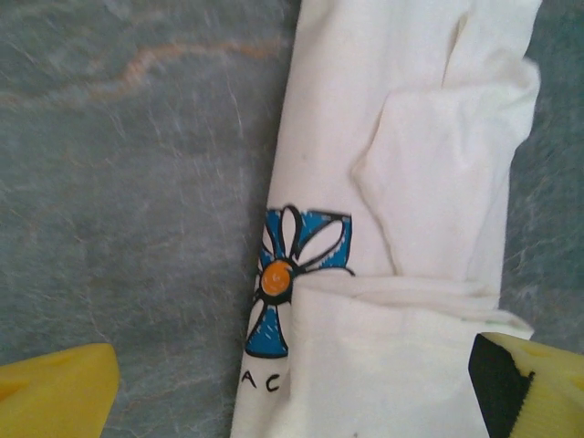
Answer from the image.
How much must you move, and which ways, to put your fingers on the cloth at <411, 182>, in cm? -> 6.8 cm to the right, then 0.2 cm up, then 12.6 cm forward.
